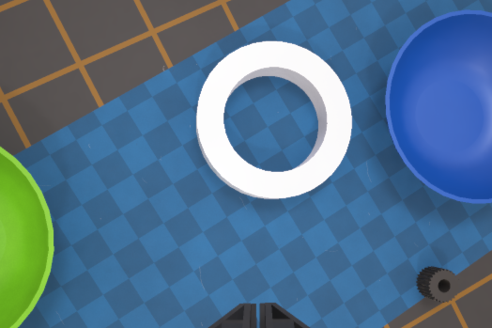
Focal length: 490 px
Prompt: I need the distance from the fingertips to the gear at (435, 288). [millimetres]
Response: approximately 252 mm

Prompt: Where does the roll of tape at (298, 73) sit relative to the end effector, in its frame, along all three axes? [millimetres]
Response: 30 mm right, 82 mm up, 221 mm forward

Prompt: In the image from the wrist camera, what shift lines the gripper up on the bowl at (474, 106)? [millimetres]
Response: 176 mm right, 57 mm up

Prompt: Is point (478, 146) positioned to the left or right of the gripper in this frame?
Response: right

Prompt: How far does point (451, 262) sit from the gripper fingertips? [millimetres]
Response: approximately 283 mm

